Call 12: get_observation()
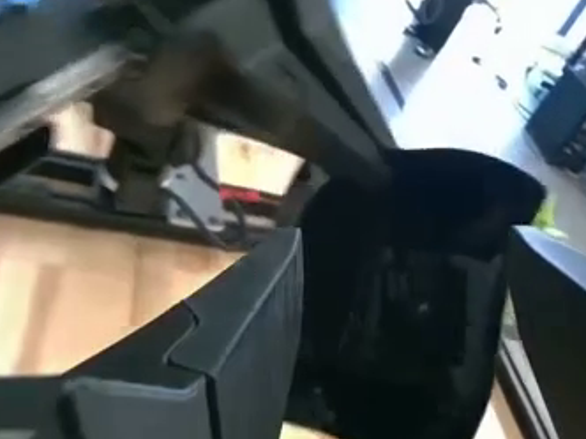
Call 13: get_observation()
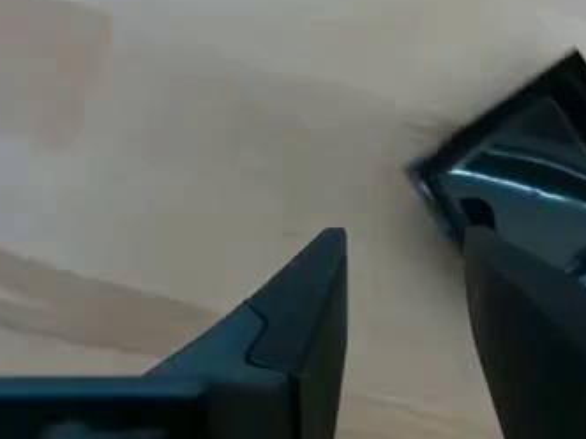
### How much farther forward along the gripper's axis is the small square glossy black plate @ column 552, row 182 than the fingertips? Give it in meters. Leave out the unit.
0.061

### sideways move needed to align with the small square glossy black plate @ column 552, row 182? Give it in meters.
0.045 to the right

